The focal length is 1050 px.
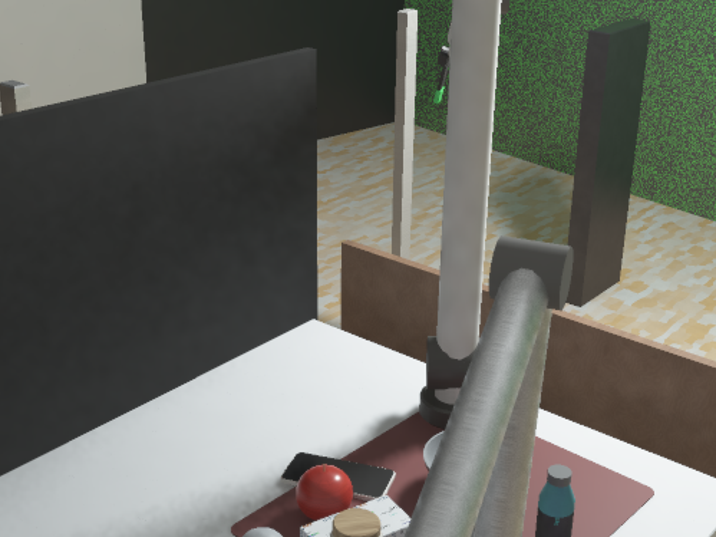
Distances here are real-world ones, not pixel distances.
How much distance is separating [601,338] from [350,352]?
1.458ft

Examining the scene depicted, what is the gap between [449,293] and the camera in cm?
156.2

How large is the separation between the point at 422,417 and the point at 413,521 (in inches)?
34.67

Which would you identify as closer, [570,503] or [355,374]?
[570,503]

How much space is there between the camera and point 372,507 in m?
1.341

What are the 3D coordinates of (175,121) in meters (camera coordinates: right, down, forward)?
(-0.275, -0.222, 1.593)

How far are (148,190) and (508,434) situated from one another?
798 mm

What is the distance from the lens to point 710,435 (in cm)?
162.5

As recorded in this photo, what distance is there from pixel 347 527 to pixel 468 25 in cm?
66.3

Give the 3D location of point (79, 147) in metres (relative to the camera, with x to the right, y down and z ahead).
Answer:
(-0.386, -0.168, 1.471)

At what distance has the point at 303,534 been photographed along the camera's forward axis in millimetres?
1300

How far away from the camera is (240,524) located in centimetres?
141.9

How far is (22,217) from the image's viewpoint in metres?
1.431

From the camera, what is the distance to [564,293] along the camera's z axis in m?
0.980

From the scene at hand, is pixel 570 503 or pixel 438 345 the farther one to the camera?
pixel 438 345

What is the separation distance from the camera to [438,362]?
63.12 inches

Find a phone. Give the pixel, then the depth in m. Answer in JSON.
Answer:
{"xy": [360, 474], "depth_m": 1.511}
